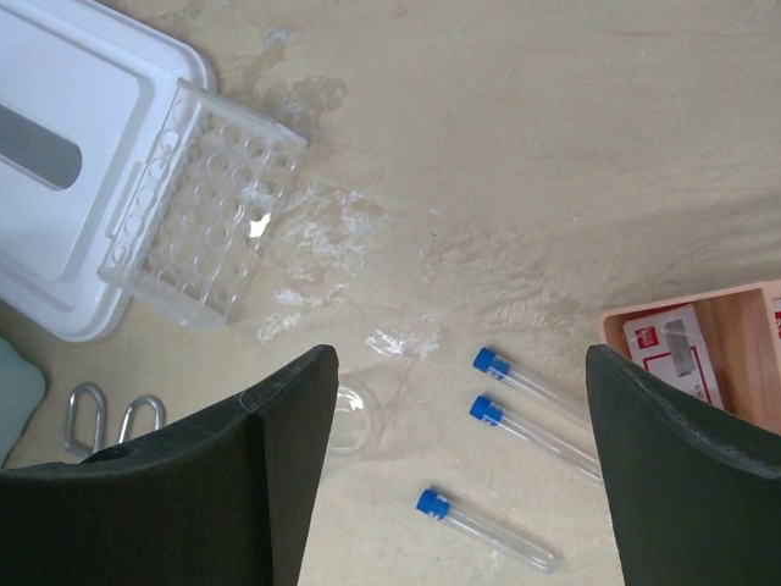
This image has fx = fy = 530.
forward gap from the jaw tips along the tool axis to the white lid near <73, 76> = 10.3 in
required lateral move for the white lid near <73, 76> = left
